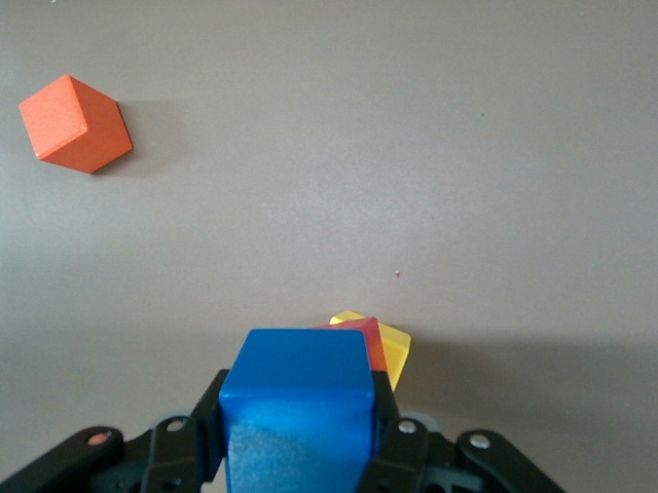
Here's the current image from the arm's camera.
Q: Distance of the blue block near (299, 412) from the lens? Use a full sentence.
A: The blue block near (299, 412) is at a depth of 0.124 meters.
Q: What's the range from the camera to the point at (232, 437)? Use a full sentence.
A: The camera sees the point at (232, 437) at a depth of 0.124 meters.
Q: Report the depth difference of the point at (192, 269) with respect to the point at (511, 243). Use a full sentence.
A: The point at (192, 269) is more remote from the camera than the point at (511, 243) by 0.050 meters.
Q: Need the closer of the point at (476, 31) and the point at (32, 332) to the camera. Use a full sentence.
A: In the depth comparison of the point at (476, 31) and the point at (32, 332), the closer one is the point at (476, 31).
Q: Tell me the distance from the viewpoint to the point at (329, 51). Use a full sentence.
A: Looking through the camera, the point at (329, 51) is about 0.303 meters away.
